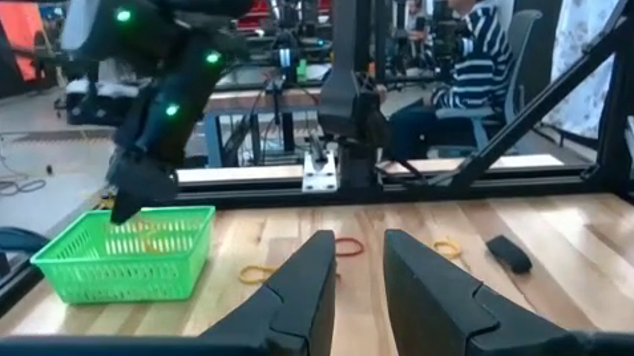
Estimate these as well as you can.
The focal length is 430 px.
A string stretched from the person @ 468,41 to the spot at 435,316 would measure 174 centimetres.
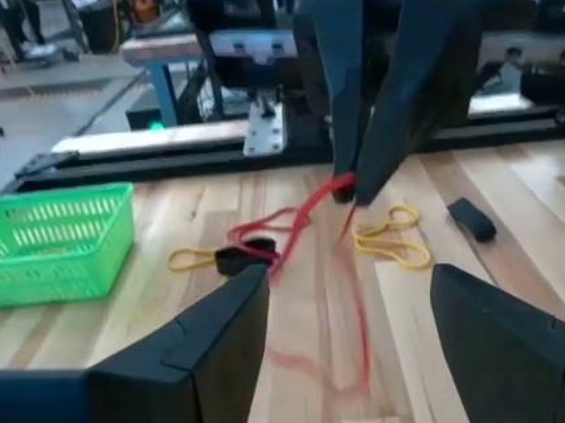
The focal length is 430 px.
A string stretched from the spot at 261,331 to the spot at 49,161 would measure 60 centimetres.
